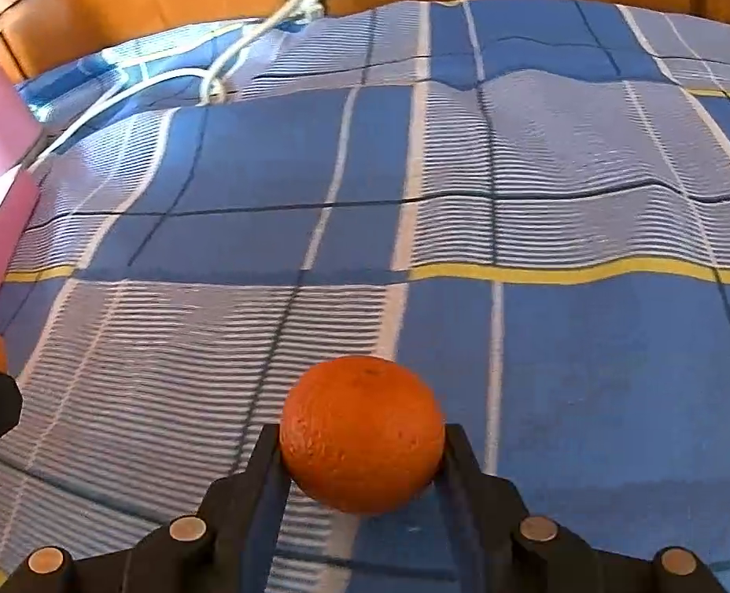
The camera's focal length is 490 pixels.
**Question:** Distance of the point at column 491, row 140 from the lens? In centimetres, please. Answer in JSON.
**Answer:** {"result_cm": 22.9}

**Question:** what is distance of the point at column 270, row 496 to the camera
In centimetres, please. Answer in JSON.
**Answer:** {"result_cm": 9.5}

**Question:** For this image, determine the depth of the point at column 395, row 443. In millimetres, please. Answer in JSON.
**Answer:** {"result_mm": 96}

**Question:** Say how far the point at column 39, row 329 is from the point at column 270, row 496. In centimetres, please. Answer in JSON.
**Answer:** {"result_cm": 18.8}

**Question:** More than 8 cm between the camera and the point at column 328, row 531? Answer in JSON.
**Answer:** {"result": true}

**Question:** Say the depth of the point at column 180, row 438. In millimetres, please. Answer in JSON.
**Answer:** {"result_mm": 155}

